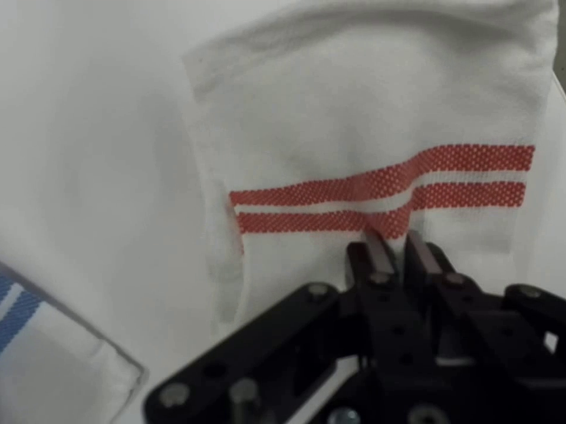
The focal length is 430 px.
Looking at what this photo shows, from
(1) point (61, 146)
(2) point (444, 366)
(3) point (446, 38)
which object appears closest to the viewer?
(2) point (444, 366)

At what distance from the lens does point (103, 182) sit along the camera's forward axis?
219 millimetres

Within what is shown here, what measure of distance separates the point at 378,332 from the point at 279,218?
9.8cm

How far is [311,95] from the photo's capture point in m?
0.176

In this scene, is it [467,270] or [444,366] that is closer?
[444,366]

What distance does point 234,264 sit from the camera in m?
0.197

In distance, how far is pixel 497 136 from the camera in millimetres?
168

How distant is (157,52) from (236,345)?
16.0cm

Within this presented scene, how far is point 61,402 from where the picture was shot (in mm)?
235

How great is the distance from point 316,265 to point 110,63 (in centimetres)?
13.6

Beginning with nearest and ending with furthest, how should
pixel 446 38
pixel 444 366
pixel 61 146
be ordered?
pixel 444 366 → pixel 446 38 → pixel 61 146

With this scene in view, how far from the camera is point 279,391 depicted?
10.6 centimetres

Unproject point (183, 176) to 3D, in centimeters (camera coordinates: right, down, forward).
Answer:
(-4.9, -1.8, 21.9)

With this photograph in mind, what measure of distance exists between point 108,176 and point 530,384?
7.85 inches

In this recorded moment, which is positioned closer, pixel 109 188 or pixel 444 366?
pixel 444 366

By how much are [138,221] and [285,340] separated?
0.143 m

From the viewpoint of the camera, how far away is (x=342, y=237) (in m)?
0.181

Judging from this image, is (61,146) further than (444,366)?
Yes

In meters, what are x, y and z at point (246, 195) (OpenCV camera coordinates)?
(-0.016, -0.007, 0.189)

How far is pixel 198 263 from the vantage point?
0.744 feet

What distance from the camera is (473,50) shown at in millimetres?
166

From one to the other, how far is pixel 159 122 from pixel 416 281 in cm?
14.3

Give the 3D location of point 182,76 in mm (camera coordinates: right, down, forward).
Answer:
(-48, -65, 211)
